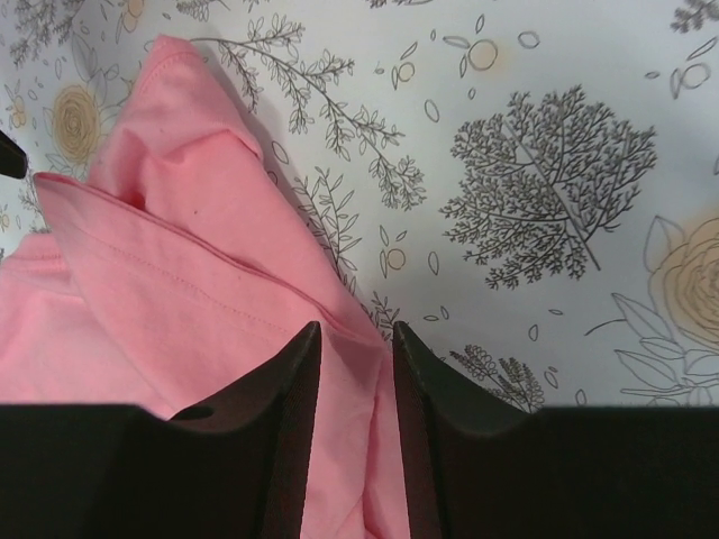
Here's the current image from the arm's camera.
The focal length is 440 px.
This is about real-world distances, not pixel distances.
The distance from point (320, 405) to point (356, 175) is 8.7 centimetres.
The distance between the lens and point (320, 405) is 16.7 centimetres.
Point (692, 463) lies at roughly 3.1 centimetres from the camera.
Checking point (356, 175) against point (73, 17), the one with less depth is point (356, 175).
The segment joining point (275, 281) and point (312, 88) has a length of 7.5 centimetres.
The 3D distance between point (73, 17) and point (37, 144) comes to 7.3 centimetres.
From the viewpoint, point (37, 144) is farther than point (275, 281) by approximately 7.4 centimetres.
